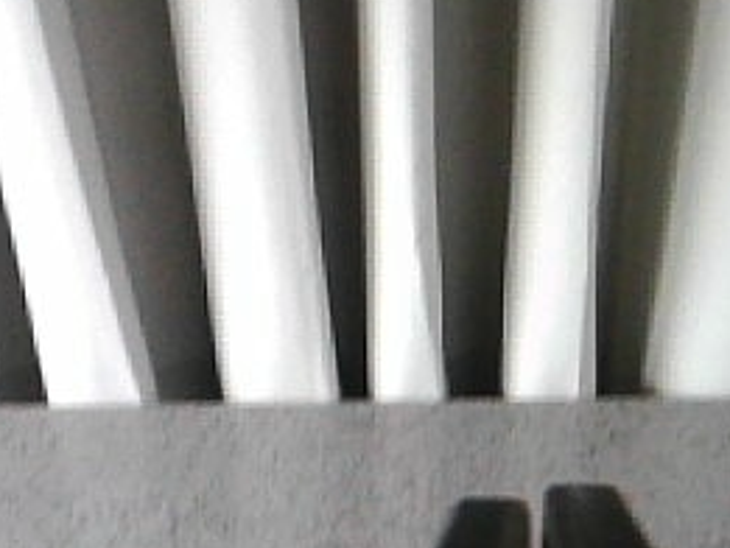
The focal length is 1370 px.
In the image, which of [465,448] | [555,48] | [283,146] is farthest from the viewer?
[465,448]

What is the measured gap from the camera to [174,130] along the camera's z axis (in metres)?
0.684

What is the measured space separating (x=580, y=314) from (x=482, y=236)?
6.4 cm

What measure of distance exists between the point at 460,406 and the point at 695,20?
0.245 m

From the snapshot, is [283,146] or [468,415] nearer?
[283,146]

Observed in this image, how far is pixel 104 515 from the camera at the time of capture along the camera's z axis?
2.235ft

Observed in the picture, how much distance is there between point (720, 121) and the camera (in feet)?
2.021

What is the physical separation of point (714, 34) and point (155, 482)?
345 millimetres

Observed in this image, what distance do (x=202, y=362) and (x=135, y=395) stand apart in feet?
0.139

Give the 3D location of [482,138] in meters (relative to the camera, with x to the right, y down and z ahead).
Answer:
(0.055, -0.065, 0.651)

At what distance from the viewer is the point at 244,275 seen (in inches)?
27.17

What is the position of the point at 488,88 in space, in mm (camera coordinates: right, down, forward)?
(57, -87, 634)

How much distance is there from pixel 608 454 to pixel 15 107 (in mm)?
327

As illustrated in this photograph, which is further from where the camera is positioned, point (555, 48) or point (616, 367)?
point (616, 367)

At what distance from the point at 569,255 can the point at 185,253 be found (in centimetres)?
19.8

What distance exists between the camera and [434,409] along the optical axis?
0.724m

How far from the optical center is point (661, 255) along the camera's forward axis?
68.4cm

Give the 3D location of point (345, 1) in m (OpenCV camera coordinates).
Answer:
(-0.009, -0.123, 0.625)

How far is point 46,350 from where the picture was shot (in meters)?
0.727

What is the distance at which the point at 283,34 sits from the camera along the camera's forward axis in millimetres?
606

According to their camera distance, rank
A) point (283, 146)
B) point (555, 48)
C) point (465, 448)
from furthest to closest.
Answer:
point (465, 448) > point (283, 146) > point (555, 48)

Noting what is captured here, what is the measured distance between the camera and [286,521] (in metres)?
0.670

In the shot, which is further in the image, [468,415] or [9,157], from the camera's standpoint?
[468,415]
